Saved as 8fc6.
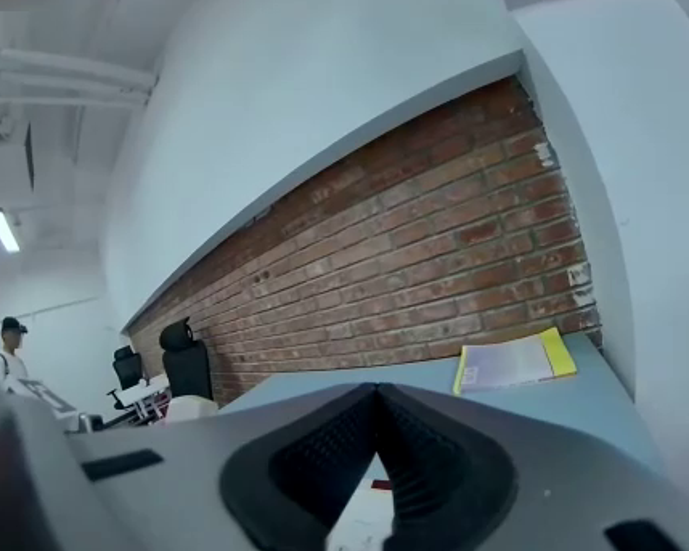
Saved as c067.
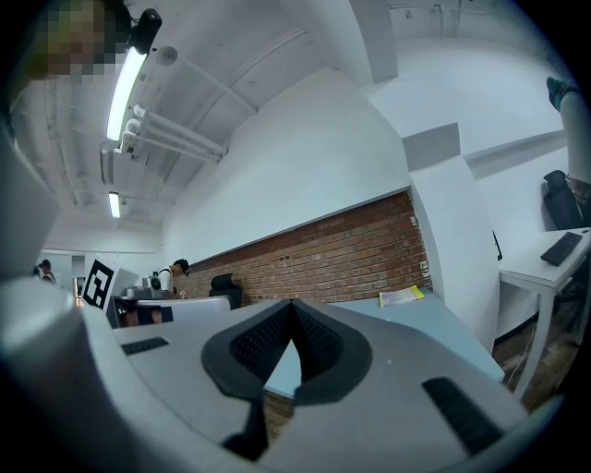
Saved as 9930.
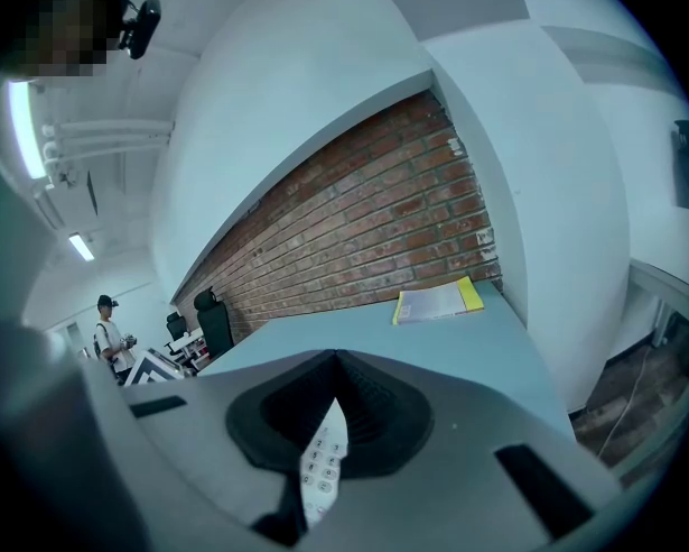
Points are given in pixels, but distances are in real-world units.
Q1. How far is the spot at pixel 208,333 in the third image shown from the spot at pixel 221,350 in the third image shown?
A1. 22 cm

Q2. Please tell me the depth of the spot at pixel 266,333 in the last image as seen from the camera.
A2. 88 cm

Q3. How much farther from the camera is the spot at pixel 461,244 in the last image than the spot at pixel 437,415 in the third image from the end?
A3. 43 cm

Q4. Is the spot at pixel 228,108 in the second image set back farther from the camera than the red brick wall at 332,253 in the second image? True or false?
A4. true

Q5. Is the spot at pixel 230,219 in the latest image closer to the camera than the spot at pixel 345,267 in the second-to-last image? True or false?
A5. true

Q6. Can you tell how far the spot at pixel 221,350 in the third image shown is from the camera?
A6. 120 cm

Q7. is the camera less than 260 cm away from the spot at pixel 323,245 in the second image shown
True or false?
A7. true

